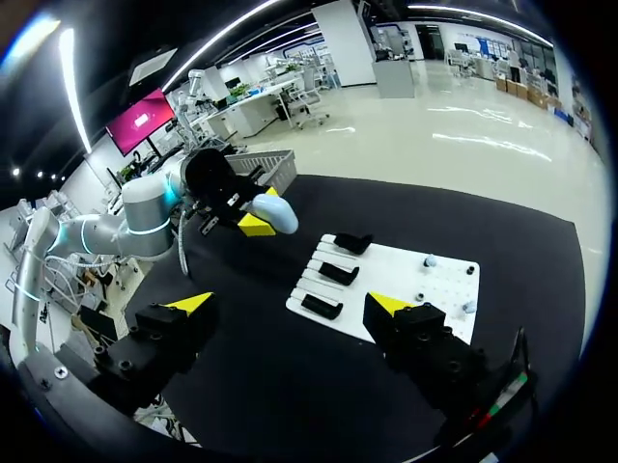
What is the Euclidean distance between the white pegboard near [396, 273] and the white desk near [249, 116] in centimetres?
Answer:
It's about 416.3 centimeters.
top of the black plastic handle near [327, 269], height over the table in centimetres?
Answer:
It reaches 3.4 centimeters.
